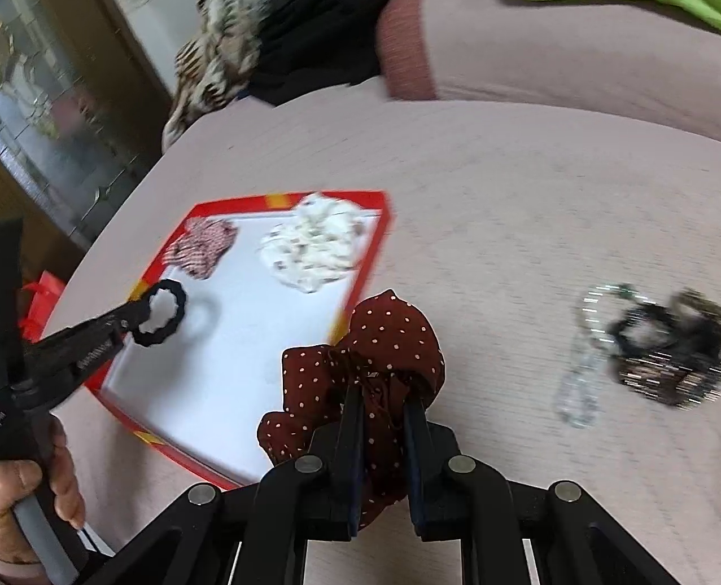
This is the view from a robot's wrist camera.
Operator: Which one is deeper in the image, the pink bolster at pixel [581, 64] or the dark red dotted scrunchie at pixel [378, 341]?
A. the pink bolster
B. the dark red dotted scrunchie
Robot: A
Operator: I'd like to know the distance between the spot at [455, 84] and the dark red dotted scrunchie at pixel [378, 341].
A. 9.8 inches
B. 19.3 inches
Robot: B
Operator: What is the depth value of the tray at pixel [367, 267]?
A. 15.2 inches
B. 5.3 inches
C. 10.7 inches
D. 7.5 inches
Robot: C
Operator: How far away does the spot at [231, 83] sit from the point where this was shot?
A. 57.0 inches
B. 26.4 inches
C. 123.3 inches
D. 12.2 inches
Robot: B
